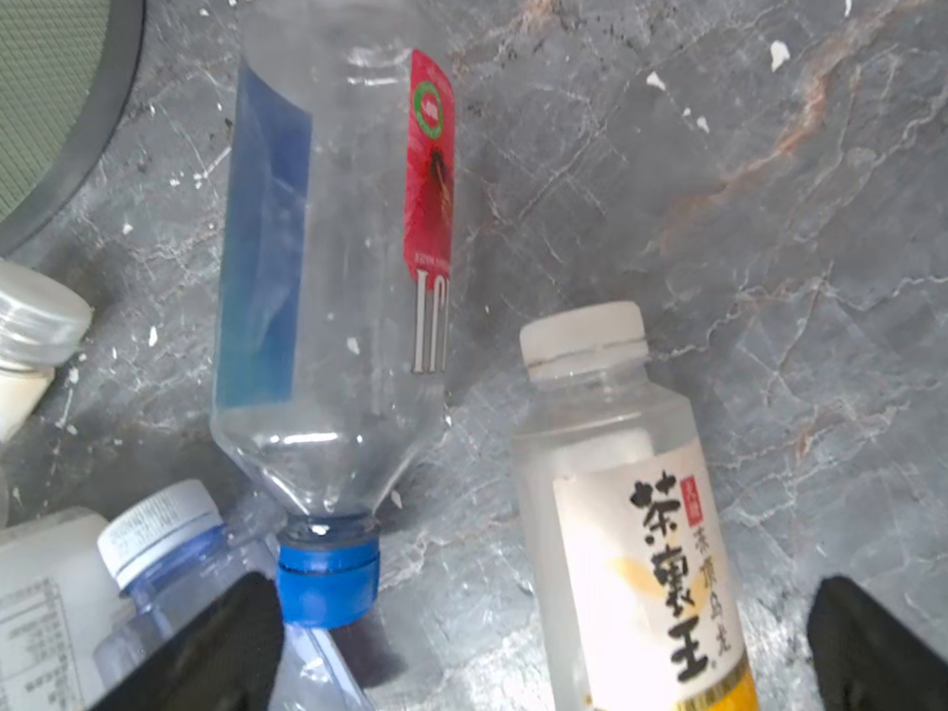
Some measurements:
Does the white cap located at (176, 513) have to shift right or left so it's in the horizontal middle of the photo?
right

In the wrist camera image, does the blue cap located at (327, 582) need to be moved right or left to be at the white cap located at (176, 513)?
left

In the camera's frame, what displacement brings the blue label located at (260, 268) to where the white cap located at (176, 513) is? Give left/right, up/down and forward/back.
left: 3.7cm / down: 7.3cm / forward: 2.0cm

Seen from the wrist camera, is moving the white cap located at (176, 513) toward the blue-labelled bottle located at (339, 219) a move to the right or to the left?
right

